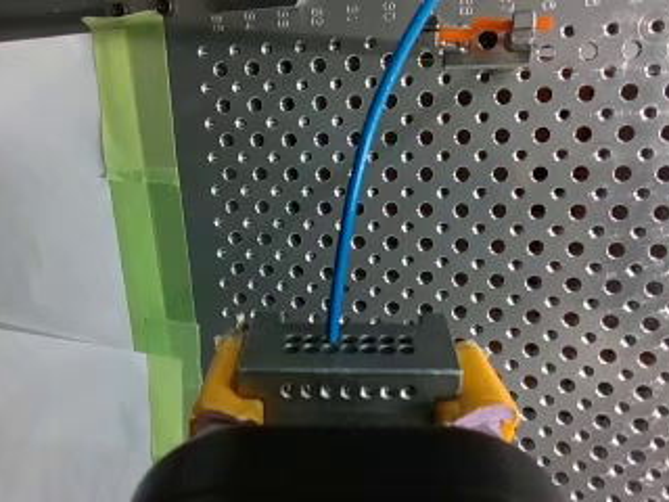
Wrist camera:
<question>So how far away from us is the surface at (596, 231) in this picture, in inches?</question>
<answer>13.2 inches</answer>
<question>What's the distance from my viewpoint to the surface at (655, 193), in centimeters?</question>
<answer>32.0 centimeters</answer>
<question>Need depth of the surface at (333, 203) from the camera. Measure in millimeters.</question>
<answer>371 millimeters</answer>
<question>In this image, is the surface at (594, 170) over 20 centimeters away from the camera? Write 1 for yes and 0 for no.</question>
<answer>1</answer>
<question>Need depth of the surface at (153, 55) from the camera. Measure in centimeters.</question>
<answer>38.1 centimeters</answer>
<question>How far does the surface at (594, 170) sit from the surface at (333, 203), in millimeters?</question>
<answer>143 millimeters</answer>
